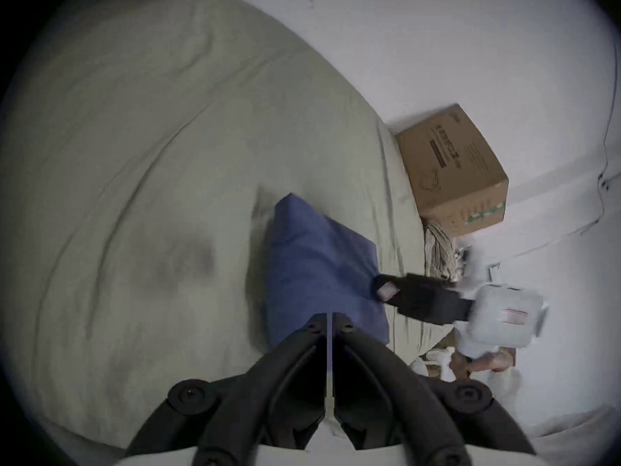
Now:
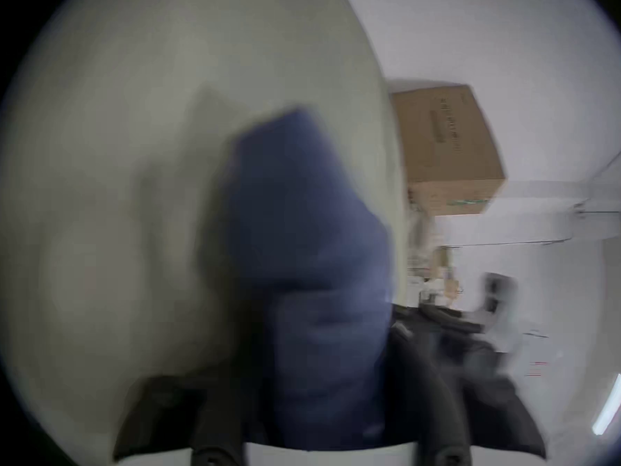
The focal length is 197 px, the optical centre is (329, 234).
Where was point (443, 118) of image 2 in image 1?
[442, 144]
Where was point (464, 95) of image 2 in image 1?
[456, 114]
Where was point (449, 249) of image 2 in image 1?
[492, 266]
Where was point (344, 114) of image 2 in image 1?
[335, 175]
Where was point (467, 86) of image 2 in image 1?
[457, 105]
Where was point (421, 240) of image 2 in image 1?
[444, 258]
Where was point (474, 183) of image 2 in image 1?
[481, 194]
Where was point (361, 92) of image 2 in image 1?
[351, 152]
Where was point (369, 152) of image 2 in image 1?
[362, 194]
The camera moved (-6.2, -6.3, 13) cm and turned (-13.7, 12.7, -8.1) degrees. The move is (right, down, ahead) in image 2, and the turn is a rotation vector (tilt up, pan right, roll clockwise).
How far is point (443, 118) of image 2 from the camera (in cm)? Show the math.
Same point in image 1: (442, 144)
Lens distortion: too large to triangulate
Depth ≈ 77.1 cm
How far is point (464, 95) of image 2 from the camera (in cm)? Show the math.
Same point in image 1: (456, 114)
Lens distortion: too large to triangulate
Depth ≈ 72.8 cm
